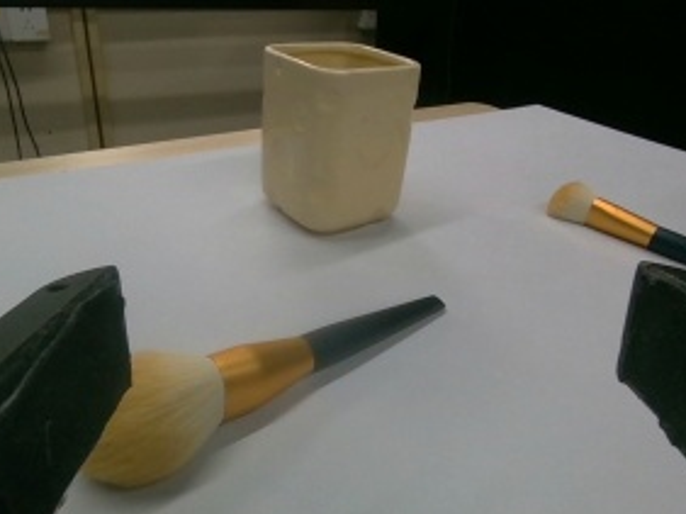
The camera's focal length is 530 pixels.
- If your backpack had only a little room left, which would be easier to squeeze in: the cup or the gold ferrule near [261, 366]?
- The gold ferrule.
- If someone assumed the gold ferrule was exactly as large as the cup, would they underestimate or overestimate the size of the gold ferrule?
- Overestimate.
